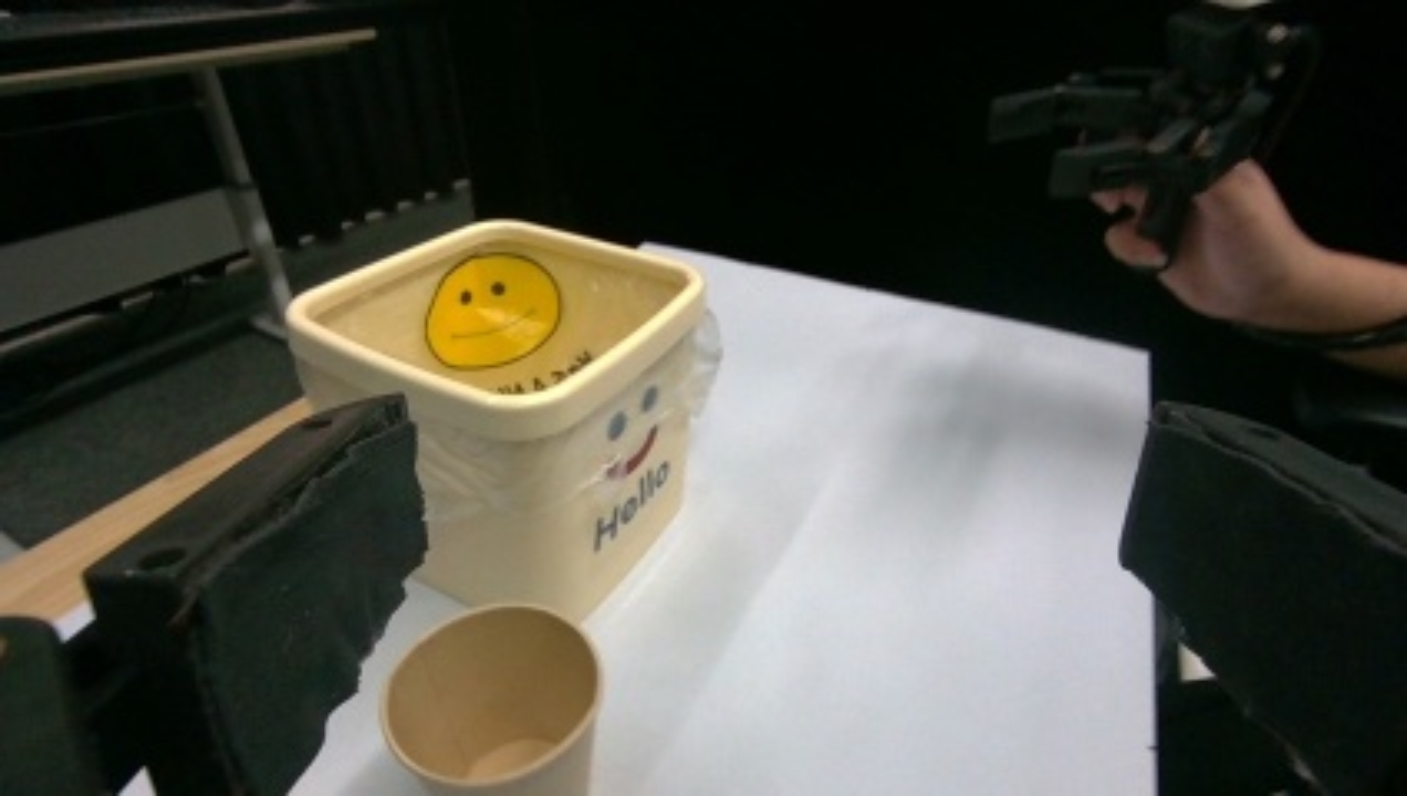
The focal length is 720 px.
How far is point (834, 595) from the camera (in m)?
0.39
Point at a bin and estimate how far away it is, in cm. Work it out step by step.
Pixel: (535, 330)
Opposite edges: (438, 588), (531, 228)
Span in pixels = √((531 - 438)² + (588 - 228)²) = 372 px
Physical span ≈ 21.1 cm
Distance from the camera = focal length · physical span / span in pixels = 720 · 21.1 / 372 = 40.8 cm
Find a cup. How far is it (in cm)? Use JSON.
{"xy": [489, 694], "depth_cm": 29.3}
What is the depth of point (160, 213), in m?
1.74
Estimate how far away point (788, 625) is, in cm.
37.5
